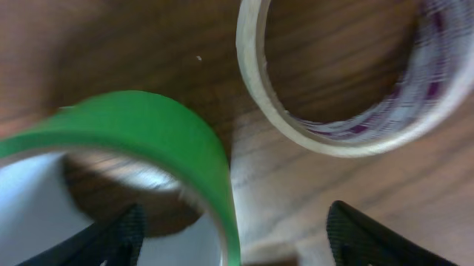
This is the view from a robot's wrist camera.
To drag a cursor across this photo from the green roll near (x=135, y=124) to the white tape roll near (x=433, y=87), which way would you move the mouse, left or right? right
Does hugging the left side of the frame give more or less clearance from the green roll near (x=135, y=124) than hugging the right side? less
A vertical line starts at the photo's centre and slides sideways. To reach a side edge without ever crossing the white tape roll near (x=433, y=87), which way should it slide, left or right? left
